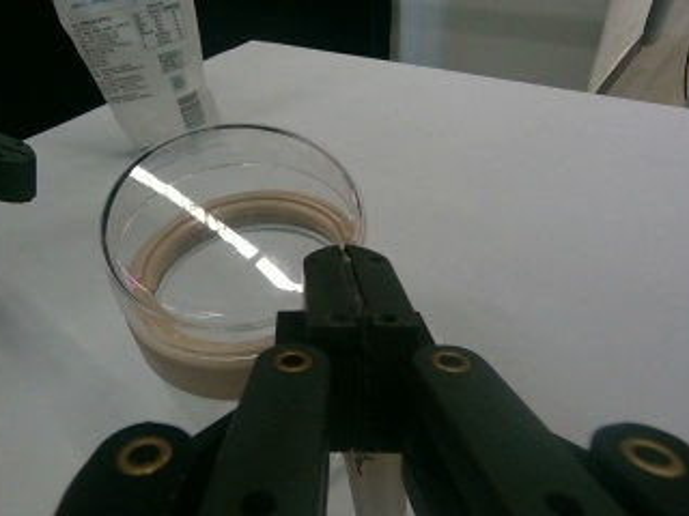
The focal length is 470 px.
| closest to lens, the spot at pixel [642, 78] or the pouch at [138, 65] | The pouch at [138, 65]. |
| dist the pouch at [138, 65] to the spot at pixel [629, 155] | 37.4 centimeters. |
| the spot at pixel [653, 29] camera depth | 210.7 centimeters. |
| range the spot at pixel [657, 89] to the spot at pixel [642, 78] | 10.9 centimeters. |
